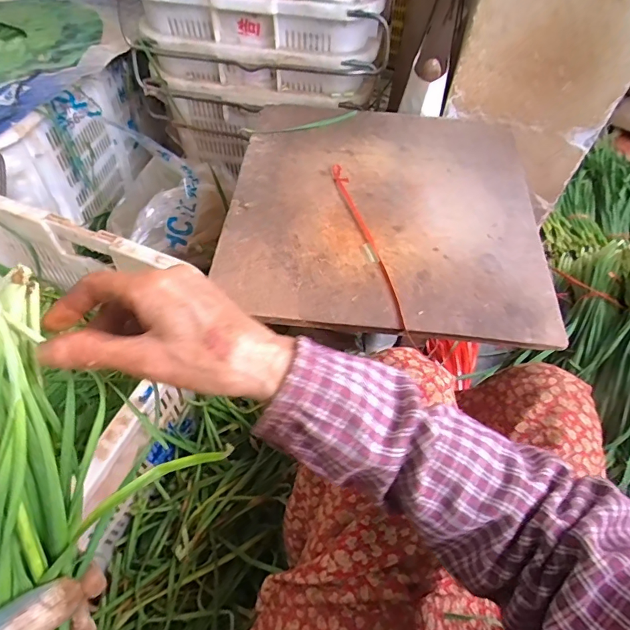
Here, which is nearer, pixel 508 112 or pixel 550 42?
pixel 550 42

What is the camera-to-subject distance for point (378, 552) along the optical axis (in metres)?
0.352

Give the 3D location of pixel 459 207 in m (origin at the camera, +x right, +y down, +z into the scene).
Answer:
(0.207, -0.153, 0.605)

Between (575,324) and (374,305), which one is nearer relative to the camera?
(374,305)

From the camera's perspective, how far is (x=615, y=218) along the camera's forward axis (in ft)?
3.572

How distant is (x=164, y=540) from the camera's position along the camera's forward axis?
541 mm

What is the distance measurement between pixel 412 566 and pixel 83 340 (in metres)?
0.310

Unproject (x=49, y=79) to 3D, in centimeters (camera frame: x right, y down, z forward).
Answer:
(-48.3, -42.8, 77.2)

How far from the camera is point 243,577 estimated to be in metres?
0.509

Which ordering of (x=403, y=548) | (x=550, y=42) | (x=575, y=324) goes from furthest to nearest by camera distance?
(x=575, y=324) > (x=550, y=42) > (x=403, y=548)

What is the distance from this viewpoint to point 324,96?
2.708 feet

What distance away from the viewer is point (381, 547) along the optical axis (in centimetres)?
35.4

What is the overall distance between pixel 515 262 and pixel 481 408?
193 millimetres

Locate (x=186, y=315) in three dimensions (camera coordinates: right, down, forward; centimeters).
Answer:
(-7.1, 0.0, 23.4)

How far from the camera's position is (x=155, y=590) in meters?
0.506

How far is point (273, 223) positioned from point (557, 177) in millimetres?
574

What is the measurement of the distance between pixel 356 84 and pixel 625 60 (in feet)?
1.395

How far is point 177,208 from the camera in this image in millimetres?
799

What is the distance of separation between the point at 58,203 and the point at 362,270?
71.3 centimetres

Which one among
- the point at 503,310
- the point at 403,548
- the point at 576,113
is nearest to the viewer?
the point at 403,548

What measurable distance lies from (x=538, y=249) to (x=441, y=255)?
5.23 inches

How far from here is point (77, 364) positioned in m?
0.232

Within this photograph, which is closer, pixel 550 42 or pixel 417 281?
pixel 417 281
